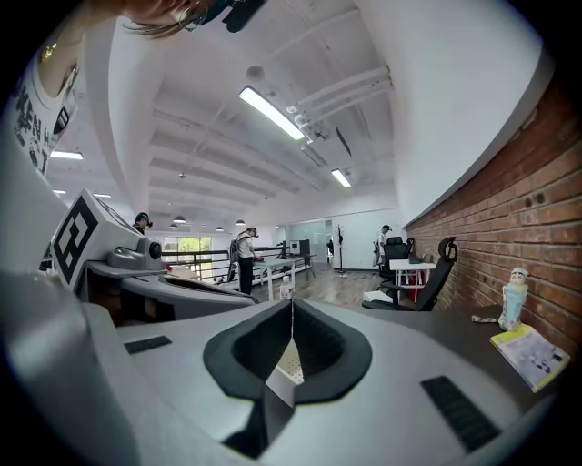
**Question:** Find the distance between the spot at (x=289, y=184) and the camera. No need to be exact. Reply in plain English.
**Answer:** Along the camera's viewing axis, the spot at (x=289, y=184) is 5.45 m out.

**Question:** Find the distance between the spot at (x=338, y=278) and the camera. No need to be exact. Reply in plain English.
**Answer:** Along the camera's viewing axis, the spot at (x=338, y=278) is 3.94 m out.

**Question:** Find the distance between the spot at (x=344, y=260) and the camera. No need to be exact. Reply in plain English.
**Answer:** Along the camera's viewing axis, the spot at (x=344, y=260) is 4.80 m out.

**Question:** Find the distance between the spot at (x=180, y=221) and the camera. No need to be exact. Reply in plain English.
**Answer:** Along the camera's viewing axis, the spot at (x=180, y=221) is 4.97 m out.

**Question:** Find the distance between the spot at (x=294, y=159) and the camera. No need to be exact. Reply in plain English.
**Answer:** Along the camera's viewing axis, the spot at (x=294, y=159) is 3.74 m out.

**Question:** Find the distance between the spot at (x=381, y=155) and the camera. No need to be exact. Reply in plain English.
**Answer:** Along the camera's viewing axis, the spot at (x=381, y=155) is 2.81 m out.

